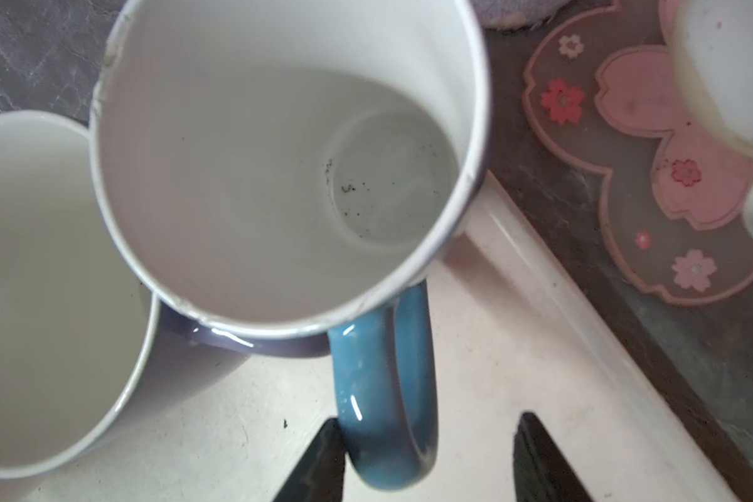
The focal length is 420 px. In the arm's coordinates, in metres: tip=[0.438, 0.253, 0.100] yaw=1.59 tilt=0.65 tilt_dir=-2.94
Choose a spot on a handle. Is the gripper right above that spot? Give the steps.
Handle: at (389, 403)
Going straight down, the gripper lands at: (426, 446)
Error right in the image ≈ -0.007 m
Error up in the image ≈ 0.010 m
Image right, in the arm's axes = (cos(yaw), sin(yaw)) = (cos(1.59), sin(1.59)) = (-0.019, 1.000)
Image up, in the arm's axes = (-sin(yaw), cos(yaw)) = (-1.000, -0.019)
Move = error right * image right + error up * image up = -0.007 * (-0.019, 1.000) + 0.010 * (-1.000, -0.019) = (-0.010, -0.007) m
Goal = tip + move = (0.438, 0.253) + (-0.010, -0.007) = (0.428, 0.246) m
Length of the move = sqrt((-0.010)^2 + (-0.007)^2) = 0.012 m
Lined up (within 0.02 m)? 0.012 < 0.02, so yes
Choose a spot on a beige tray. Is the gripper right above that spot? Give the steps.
Beige tray: at (194, 489)
Going straight down, the gripper lands at: (426, 446)
Error right in the image ≈ -0.114 m
Error up in the image ≈ -0.050 m
Image right, in the arm's axes = (cos(yaw), sin(yaw)) = (cos(1.59), sin(1.59)) = (-0.019, 1.000)
Image up, in the arm's axes = (-sin(yaw), cos(yaw)) = (-1.000, -0.019)
Move = error right * image right + error up * image up = -0.114 * (-0.019, 1.000) + (-0.050) * (-1.000, -0.019) = (0.052, -0.113) m
Goal = tip + move = (0.438, 0.253) + (0.052, -0.113) = (0.490, 0.140) m
Length of the move = sqrt(0.052^2 + (-0.113)^2) = 0.124 m
Lined up (within 0.02 m)? 0.124 >= 0.02, so no
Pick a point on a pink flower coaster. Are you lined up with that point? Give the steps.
Pink flower coaster: at (637, 109)
Going straight down, the gripper lands at: (426, 446)
Error right in the image ≈ 0.076 m
Error up in the image ≈ 0.100 m
Image right, in the arm's axes = (cos(yaw), sin(yaw)) = (cos(1.59), sin(1.59)) = (-0.019, 1.000)
Image up, in the arm's axes = (-sin(yaw), cos(yaw)) = (-1.000, -0.019)
Move = error right * image right + error up * image up = 0.076 * (-0.019, 1.000) + 0.100 * (-1.000, -0.019) = (-0.101, 0.074) m
Goal = tip + move = (0.438, 0.253) + (-0.101, 0.074) = (0.337, 0.327) m
Length of the move = sqrt((-0.101)^2 + 0.074^2) = 0.125 m
Lined up (within 0.02 m)? 0.125 >= 0.02, so no
